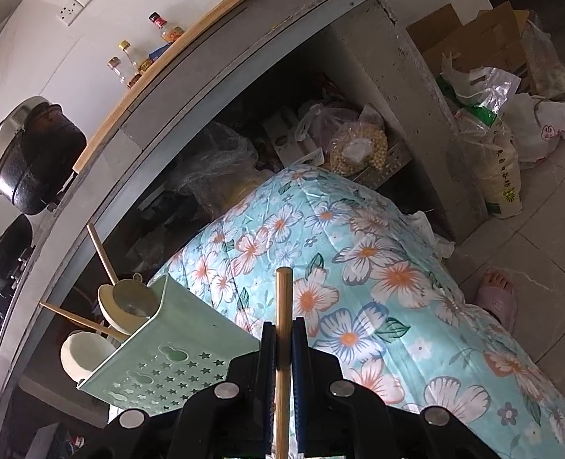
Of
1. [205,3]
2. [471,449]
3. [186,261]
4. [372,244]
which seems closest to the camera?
[471,449]

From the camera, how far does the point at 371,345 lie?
0.771 ft

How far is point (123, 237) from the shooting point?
1019 millimetres

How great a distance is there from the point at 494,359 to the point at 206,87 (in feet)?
1.61

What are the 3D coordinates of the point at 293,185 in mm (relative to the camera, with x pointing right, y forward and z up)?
(17, 500, 72)

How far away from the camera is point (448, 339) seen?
0.645ft

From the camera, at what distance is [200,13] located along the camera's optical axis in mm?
801

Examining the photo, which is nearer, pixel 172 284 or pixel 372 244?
pixel 172 284

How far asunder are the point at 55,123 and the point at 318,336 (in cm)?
76.9

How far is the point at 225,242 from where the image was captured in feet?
1.62

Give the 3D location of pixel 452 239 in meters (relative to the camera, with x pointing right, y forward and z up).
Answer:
(0.482, 0.778, -0.021)

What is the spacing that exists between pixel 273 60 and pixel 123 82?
0.64m

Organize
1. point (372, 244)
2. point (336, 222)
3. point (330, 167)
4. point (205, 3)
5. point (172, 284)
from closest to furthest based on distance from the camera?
point (172, 284) < point (372, 244) < point (336, 222) < point (330, 167) < point (205, 3)

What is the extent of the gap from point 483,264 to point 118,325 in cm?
81.6

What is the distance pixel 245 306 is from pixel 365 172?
415mm

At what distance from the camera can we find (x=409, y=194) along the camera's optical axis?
793mm

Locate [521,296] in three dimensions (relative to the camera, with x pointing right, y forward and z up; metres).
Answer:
(0.574, 0.560, -0.146)

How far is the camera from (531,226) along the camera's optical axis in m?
0.64

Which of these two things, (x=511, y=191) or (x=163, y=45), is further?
(x=163, y=45)

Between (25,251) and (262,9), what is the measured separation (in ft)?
2.64

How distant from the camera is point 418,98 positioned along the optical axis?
0.55 meters

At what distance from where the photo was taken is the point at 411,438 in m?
0.06
